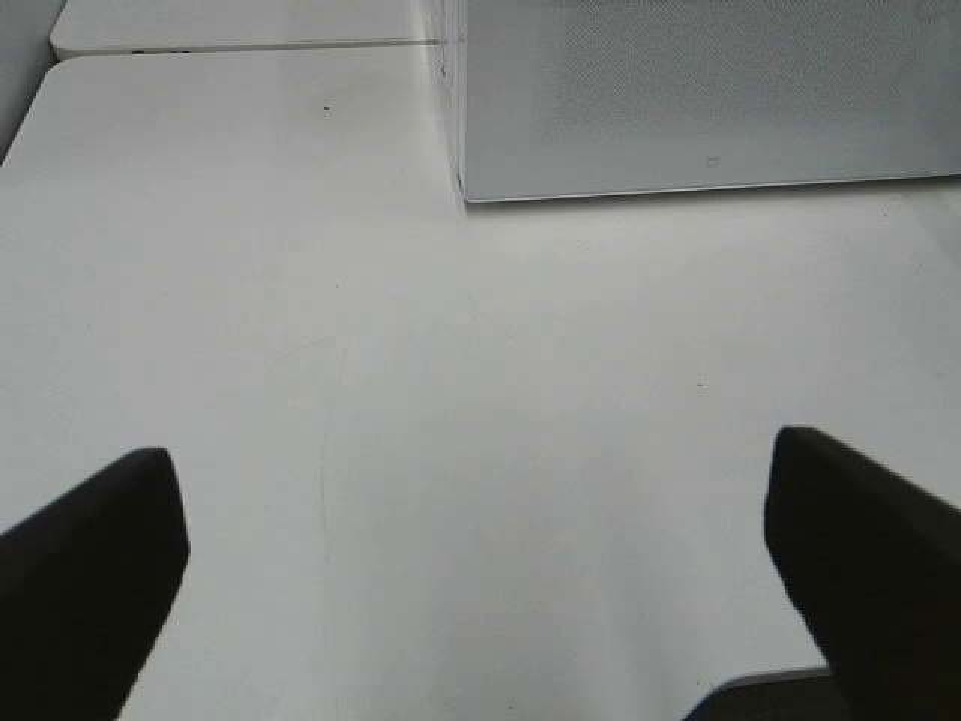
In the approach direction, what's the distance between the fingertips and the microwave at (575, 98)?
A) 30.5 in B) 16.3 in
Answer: B
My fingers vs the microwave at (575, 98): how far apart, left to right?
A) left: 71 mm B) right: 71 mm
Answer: B
